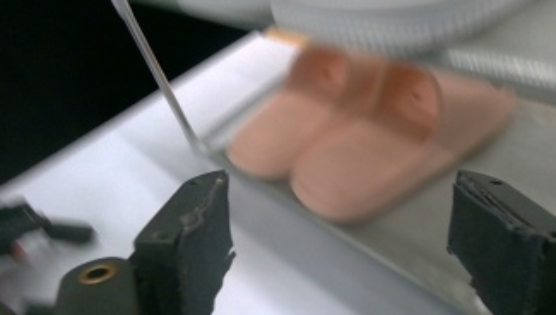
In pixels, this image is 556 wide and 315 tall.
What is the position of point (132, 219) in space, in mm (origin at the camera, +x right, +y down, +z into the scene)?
(-148, 64, 391)

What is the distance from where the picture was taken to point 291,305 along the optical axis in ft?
0.912

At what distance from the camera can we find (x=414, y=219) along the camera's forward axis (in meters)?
0.299

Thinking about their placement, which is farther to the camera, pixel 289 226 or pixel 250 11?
pixel 289 226

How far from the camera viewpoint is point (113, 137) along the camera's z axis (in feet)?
1.676

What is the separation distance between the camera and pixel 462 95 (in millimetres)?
316

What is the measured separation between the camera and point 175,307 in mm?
72

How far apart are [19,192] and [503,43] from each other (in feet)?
1.759

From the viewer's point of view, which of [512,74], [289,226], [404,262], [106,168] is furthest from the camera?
[106,168]

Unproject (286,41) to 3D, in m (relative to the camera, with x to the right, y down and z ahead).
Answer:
(0.014, -0.176, 0.577)

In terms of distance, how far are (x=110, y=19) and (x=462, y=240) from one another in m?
1.298

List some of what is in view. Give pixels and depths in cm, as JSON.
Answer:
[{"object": "pink slippers", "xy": [358, 136], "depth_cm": 34.3}]

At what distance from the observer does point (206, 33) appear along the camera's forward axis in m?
1.280

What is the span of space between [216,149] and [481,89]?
10.98 inches

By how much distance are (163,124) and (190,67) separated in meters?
0.859

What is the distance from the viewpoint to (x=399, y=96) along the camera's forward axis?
36.5 cm

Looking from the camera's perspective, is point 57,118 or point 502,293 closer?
point 502,293

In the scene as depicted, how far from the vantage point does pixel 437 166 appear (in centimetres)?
31.0
